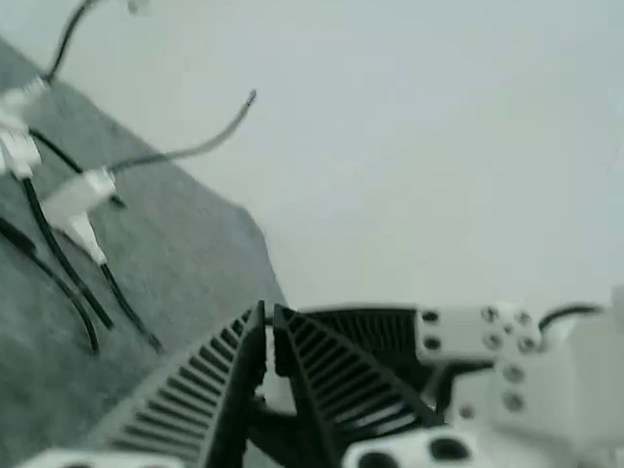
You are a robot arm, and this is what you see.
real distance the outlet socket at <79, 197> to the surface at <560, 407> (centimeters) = 31.3
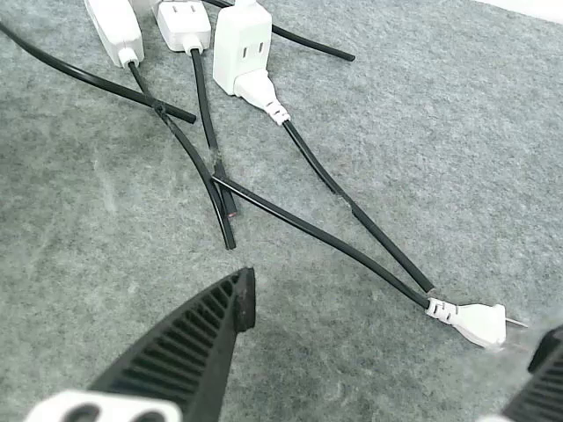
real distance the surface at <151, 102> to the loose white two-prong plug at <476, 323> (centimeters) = 20.9
